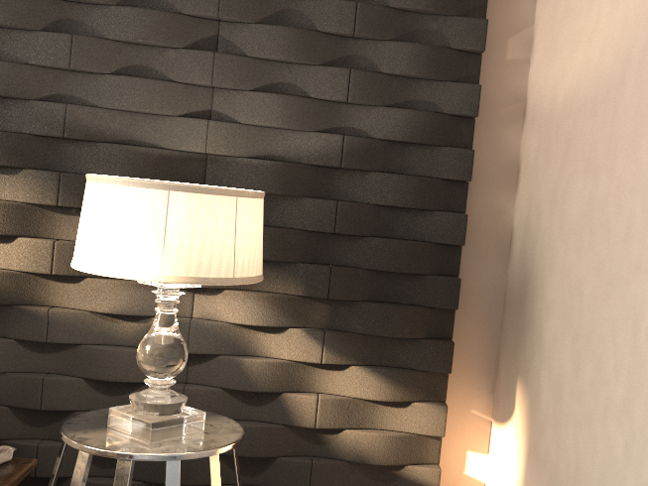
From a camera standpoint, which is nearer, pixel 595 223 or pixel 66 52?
pixel 595 223

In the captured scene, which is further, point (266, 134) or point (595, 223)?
point (266, 134)

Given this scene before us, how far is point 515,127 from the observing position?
272 cm

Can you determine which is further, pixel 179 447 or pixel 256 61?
pixel 256 61

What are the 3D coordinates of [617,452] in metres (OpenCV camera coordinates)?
(0.55, 0.39, 1.58)

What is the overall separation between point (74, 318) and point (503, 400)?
129 cm

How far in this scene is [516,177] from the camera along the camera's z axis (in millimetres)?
2731

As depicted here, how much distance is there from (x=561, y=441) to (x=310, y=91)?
1.28 metres

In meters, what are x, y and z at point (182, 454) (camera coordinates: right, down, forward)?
(-0.33, 0.50, 2.11)

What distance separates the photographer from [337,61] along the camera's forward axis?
265 centimetres

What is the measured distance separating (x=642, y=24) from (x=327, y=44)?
1.17 meters

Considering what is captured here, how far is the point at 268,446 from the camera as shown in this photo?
2693 mm

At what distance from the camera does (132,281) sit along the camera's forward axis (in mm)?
2680

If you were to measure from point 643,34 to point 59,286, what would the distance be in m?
1.83

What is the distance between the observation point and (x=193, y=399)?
8.79 ft

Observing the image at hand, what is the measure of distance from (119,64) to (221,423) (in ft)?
3.54

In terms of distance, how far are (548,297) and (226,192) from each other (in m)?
0.85

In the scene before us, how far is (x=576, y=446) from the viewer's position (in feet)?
6.04

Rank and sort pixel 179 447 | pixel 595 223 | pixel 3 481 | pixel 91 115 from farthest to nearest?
pixel 91 115 → pixel 3 481 → pixel 179 447 → pixel 595 223

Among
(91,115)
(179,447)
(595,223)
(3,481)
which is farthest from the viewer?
(91,115)

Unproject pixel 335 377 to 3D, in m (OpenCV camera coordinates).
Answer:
(0.04, 0.41, 2.71)

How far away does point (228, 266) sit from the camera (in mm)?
2115

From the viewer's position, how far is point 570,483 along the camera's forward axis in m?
1.86
